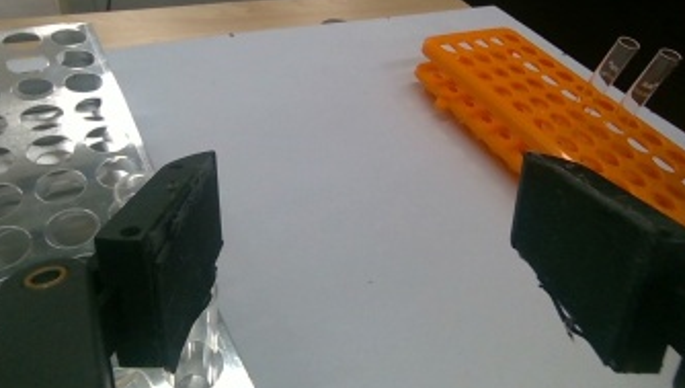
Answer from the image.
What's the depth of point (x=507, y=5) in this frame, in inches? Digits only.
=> 50.0
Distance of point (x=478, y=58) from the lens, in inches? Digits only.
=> 16.0
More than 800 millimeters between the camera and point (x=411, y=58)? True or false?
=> False
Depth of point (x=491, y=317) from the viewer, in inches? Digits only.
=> 10.9
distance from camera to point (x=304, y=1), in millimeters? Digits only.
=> 550
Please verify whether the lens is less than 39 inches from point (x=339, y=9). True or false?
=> True
